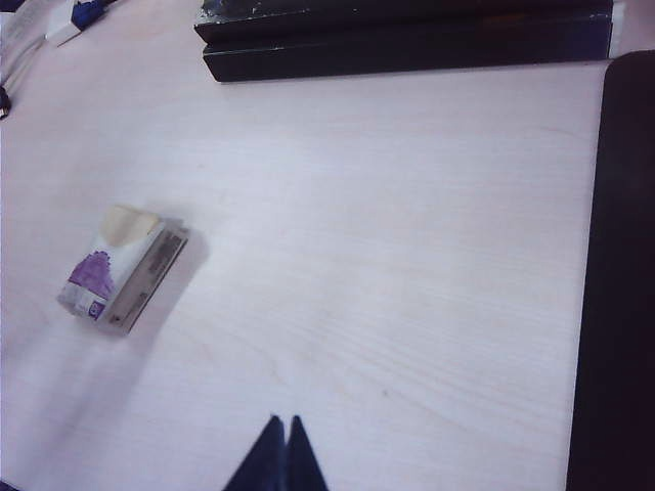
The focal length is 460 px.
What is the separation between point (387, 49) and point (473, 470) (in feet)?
0.843

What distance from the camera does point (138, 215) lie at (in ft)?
1.020

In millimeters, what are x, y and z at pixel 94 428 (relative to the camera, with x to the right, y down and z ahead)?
(-143, 110, 280)

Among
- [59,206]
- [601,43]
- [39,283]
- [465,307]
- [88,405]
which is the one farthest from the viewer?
[59,206]

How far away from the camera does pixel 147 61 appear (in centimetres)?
45.8

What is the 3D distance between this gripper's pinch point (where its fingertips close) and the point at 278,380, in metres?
0.162

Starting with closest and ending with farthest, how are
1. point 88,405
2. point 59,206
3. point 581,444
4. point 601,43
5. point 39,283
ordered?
point 581,444 < point 601,43 < point 88,405 < point 39,283 < point 59,206

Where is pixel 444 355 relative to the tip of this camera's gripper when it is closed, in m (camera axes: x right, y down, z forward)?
(0.063, 0.017, 0.132)

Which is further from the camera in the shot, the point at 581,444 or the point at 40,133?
the point at 40,133

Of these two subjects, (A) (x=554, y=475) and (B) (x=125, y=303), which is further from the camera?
(B) (x=125, y=303)

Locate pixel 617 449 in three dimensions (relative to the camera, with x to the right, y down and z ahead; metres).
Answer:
(0.113, 0.081, 0.185)

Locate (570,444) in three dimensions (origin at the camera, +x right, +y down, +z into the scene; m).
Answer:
(0.097, 0.082, 0.192)

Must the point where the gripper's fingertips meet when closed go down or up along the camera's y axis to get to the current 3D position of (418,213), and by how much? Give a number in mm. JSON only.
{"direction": "up", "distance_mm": 55}

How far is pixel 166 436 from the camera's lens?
10.26 inches

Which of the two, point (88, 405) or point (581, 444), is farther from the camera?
point (88, 405)

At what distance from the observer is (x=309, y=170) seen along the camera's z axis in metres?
0.316

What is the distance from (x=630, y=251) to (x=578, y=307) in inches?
1.41

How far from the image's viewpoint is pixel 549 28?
10.51 inches

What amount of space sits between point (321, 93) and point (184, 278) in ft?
0.546

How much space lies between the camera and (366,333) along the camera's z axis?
24.7 centimetres

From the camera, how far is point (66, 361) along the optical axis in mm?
313

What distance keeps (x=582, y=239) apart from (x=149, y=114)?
359 millimetres

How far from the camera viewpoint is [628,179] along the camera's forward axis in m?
0.232

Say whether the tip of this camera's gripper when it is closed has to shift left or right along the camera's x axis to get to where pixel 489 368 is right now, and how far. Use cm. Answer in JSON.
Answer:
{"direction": "right", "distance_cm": 8.2}

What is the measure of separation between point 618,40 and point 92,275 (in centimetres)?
34.3

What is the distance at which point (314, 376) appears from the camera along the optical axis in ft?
0.806

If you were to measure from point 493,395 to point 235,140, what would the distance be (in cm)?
25.4
